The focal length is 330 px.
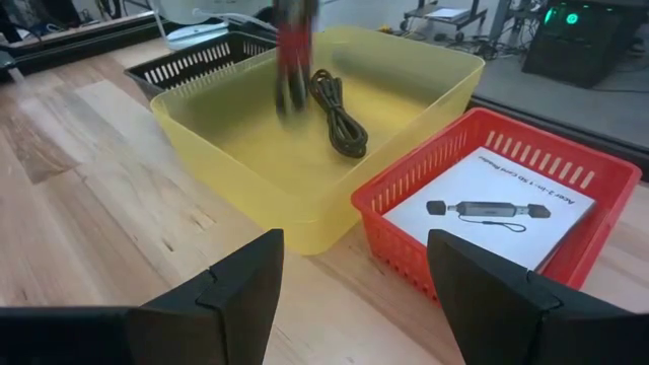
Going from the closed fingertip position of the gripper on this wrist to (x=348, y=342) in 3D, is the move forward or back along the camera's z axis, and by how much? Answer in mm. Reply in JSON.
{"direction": "forward", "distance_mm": 80}

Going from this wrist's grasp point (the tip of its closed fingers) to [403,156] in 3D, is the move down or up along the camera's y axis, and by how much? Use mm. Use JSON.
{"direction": "up", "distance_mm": 37}

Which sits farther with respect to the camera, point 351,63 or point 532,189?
point 351,63

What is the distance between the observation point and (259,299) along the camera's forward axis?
0.079 m

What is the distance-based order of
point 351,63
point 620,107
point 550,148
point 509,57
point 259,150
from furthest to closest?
1. point 509,57
2. point 620,107
3. point 351,63
4. point 259,150
5. point 550,148

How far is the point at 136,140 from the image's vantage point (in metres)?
0.347

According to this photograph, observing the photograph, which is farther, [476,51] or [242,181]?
[476,51]

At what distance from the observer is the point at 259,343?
0.081 m

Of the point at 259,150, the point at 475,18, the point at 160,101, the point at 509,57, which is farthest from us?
the point at 475,18

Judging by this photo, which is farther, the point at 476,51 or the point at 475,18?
the point at 475,18

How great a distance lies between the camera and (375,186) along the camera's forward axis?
20.5cm

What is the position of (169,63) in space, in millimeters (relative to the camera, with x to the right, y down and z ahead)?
(-180, -140, 379)

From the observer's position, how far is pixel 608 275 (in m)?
0.217

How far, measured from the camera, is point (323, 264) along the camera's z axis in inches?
9.01

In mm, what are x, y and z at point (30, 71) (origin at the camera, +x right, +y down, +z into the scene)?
(-433, -166, 480)

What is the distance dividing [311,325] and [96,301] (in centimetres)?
14.1

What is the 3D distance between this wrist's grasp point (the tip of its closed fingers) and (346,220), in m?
0.119

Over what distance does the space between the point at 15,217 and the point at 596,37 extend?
9.350 feet

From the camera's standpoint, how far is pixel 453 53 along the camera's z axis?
12.84 inches

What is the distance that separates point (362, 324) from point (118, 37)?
1.997 feet

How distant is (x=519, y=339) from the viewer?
0.064 m

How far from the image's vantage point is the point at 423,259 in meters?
0.176

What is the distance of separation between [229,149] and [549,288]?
0.301 meters

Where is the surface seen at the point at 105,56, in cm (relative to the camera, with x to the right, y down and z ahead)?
(-35.6, -20.7, 52.9)

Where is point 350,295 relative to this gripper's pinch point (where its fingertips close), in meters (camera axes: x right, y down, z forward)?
(0.005, 0.052, 0.102)

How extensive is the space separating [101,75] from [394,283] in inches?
19.72

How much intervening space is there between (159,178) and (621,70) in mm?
3169
